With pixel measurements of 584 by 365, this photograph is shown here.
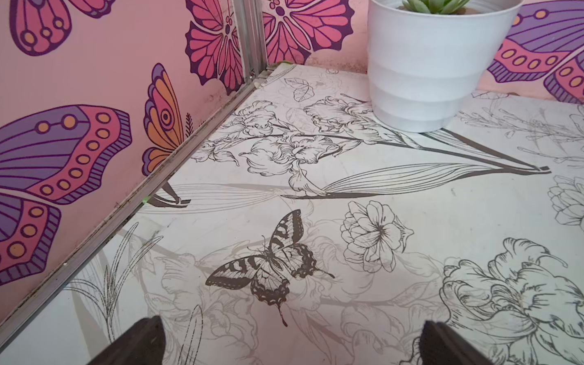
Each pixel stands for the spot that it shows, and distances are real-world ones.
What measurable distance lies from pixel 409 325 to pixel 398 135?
190mm

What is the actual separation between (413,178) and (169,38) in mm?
318

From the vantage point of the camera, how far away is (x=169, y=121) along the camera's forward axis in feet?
1.197

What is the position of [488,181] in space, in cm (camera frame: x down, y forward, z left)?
(-0.1, 25.0, -17.8)

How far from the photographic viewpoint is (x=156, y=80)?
1.090ft

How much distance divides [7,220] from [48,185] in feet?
0.122

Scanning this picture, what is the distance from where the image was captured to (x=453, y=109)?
27.7 cm

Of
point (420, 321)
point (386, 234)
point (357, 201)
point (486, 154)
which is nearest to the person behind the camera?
point (420, 321)

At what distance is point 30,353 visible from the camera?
0.179m

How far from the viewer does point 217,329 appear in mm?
181

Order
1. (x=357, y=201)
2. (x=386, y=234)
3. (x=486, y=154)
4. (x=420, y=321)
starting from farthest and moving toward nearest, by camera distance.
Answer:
(x=486, y=154) → (x=357, y=201) → (x=386, y=234) → (x=420, y=321)

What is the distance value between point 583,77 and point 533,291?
12.12 inches

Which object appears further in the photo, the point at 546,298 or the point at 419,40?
the point at 419,40

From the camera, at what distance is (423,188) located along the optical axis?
0.821 feet

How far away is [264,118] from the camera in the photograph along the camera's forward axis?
1.119 feet

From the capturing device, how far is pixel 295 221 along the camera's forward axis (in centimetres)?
23.4

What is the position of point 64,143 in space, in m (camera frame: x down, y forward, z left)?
(-0.034, 0.255, 0.210)

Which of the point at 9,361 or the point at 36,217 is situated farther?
the point at 36,217

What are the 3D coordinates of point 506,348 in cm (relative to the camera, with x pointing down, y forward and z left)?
(9.1, 16.2, -12.6)

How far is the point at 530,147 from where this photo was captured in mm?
276

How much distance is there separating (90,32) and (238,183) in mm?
187

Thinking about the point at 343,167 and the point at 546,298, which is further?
the point at 343,167

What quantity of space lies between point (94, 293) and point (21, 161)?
0.124m
